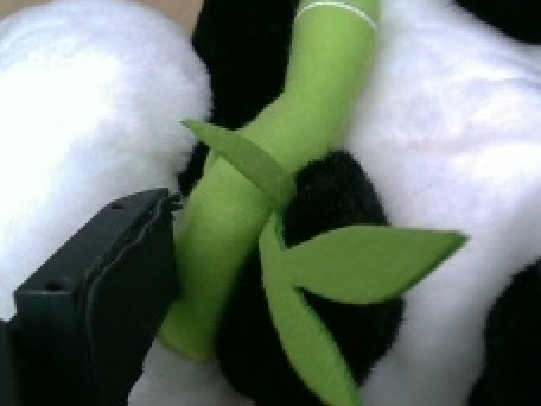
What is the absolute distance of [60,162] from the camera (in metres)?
0.12

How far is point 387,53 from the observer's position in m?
0.12

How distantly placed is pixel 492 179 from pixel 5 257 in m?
0.11

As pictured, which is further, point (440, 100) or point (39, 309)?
point (440, 100)

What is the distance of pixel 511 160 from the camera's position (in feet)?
0.35

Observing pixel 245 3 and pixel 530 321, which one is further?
pixel 245 3

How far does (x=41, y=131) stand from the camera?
12.5cm

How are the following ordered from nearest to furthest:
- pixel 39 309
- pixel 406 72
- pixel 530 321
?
1. pixel 39 309
2. pixel 530 321
3. pixel 406 72

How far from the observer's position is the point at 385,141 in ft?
0.38

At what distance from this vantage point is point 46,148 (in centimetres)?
12.4

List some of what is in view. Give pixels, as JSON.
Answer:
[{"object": "plush panda", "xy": [285, 210]}]

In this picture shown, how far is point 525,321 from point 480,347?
12 millimetres

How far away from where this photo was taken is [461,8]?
12.4cm

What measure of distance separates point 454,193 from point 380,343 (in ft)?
0.12

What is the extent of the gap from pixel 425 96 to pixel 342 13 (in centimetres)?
2.7

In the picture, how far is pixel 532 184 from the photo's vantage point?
0.11 metres

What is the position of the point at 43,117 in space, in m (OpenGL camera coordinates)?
(-0.053, 0.020, -0.126)

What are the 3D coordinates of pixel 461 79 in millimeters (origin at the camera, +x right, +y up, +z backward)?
(44, 28, -115)
